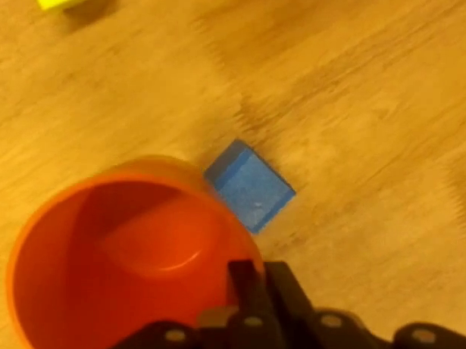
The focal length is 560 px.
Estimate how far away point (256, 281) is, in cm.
15.4
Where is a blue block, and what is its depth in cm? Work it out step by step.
Location: (251, 188)
Edge pixels: (218, 156), (276, 214)
Span in the image = sqrt((276 - 218)^2 + (214 - 156)^2) = 82 px
Physical span ≈ 4.0 cm
Depth = focal length * physical span / span in the image = 560 * 4.0 / 82 = 27.3 cm
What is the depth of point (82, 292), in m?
0.225
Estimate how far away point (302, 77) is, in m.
0.275
